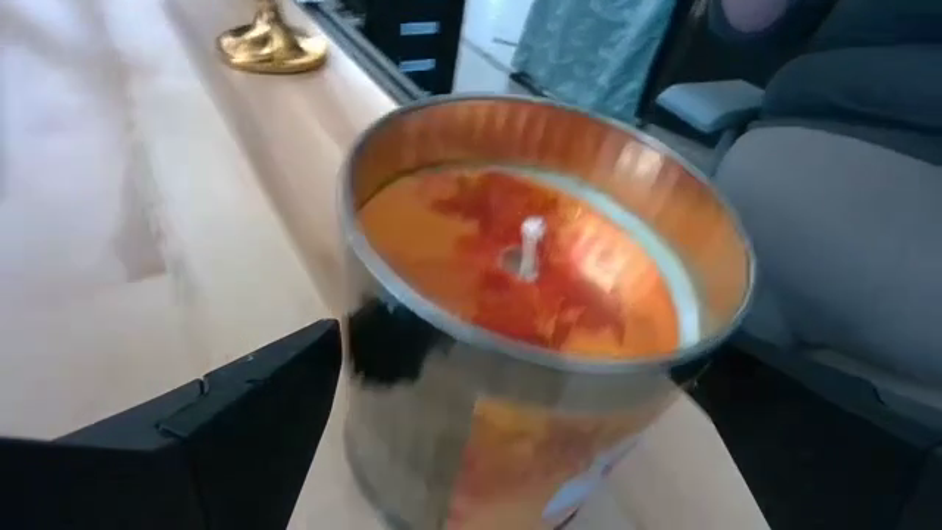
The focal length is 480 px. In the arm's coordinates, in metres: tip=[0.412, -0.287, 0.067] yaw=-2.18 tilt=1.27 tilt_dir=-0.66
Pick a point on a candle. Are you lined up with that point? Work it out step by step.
Candle: pixel (542, 301)
Where the gripper would land, going straight down: (518, 352)
Offset right in the picture: about 0.004 m
Offset up in the picture: about 0.008 m
Picture right, in the arm's axes = (cos(yaw), sin(yaw)) = (cos(-2.18), sin(-2.18)) = (-0.572, -0.820)
Picture up, in the arm's axes = (-sin(yaw), cos(yaw)) = (0.820, -0.572)
Move = offset right * picture right + offset up * picture up = 0.004 * (-0.572, -0.820) + 0.008 * (0.820, -0.572) = (0.004, -0.008) m
Target = tip + move = (0.412, -0.287) + (0.004, -0.008) = (0.416, -0.295) m
Distance to move = sqrt(0.004^2 + (-0.008)^2) = 0.009 m
Lined up (within 0.02 m)? 0.009 < 0.02, so yes
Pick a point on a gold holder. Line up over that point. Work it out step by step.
Gold holder: pixel (274, 43)
Where the gripper would land, going straight down: (518, 352)
Offset right in the picture: about -0.136 m
Offset up in the picture: about 0.242 m
Picture right, in the arm's axes = (cos(yaw), sin(yaw)) = (cos(-2.18), sin(-2.18)) = (-0.572, -0.820)
Picture up, in the arm's axes = (-sin(yaw), cos(yaw)) = (0.820, -0.572)
Move = offset right * picture right + offset up * picture up = -0.136 * (-0.572, -0.820) + 0.242 * (0.820, -0.572) = (0.276, -0.027) m
Target = tip + move = (0.412, -0.287) + (0.276, -0.027) = (0.688, -0.314) m
Distance to move = sqrt(0.276^2 + (-0.027)^2) = 0.277 m
Lined up to begin with (within 0.02 m)? 0.277 >= 0.02, so no
